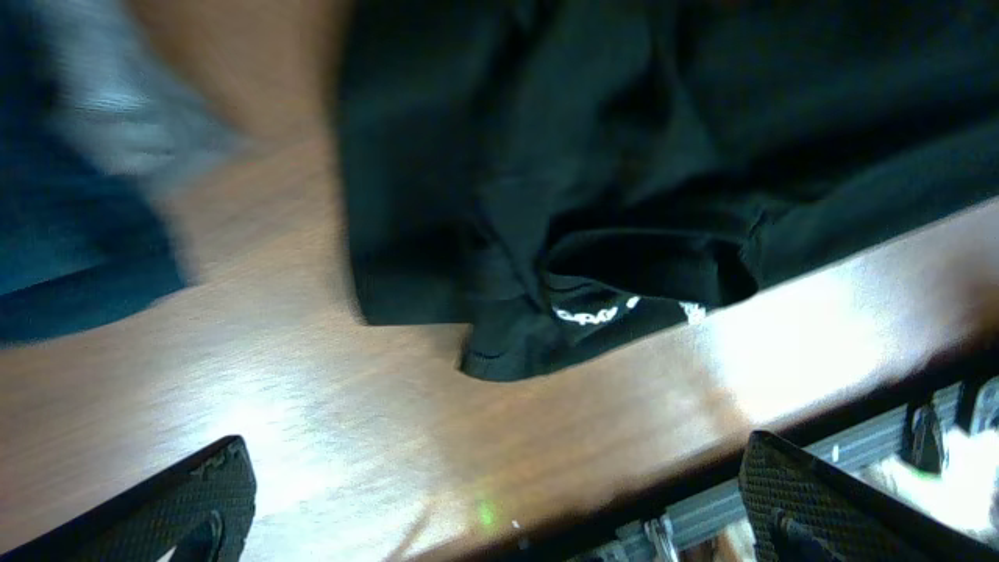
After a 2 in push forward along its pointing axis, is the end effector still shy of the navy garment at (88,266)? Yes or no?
yes
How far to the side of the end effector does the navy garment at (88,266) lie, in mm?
left 137 mm
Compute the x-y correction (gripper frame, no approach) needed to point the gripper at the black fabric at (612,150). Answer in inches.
right 2.0 in / up 1.0 in
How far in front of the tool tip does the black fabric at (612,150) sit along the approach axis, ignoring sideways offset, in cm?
16.1 cm
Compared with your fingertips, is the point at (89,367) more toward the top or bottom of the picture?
top
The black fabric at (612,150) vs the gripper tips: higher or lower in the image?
higher
